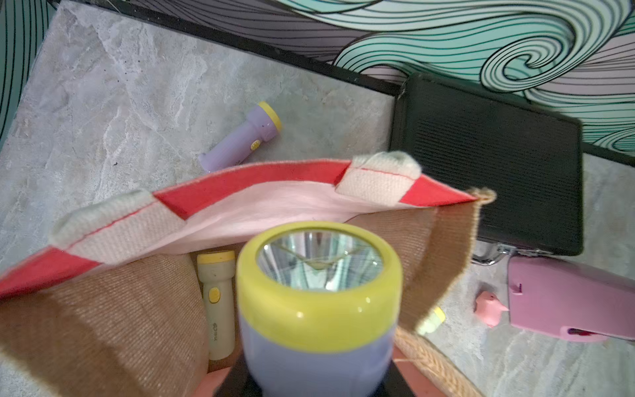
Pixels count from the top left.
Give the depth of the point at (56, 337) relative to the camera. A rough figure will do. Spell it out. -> Nine centimetres.
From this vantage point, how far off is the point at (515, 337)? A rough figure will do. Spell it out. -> Thirty-seven centimetres.
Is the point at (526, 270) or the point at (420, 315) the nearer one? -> The point at (420, 315).
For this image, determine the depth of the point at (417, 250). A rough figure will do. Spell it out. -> Fourteen centimetres.
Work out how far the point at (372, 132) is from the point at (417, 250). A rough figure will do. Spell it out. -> Twenty-seven centimetres.
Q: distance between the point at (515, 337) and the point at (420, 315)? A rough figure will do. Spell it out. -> Forty centimetres.
